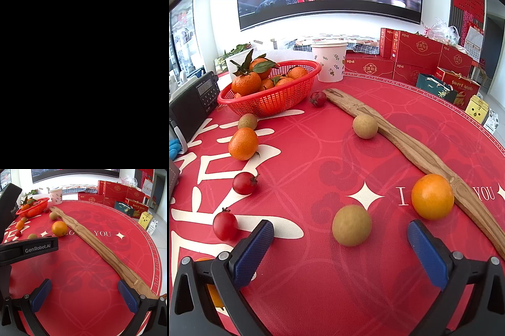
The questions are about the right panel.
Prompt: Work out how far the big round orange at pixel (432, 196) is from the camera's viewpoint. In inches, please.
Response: 3.6

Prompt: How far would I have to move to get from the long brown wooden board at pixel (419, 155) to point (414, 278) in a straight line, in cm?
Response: 11.4

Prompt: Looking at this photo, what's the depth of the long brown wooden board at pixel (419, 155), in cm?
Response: 14.5

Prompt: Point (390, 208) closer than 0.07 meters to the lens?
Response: No.

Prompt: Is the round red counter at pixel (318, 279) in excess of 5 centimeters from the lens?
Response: Yes.

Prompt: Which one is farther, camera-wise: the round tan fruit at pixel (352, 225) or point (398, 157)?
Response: point (398, 157)

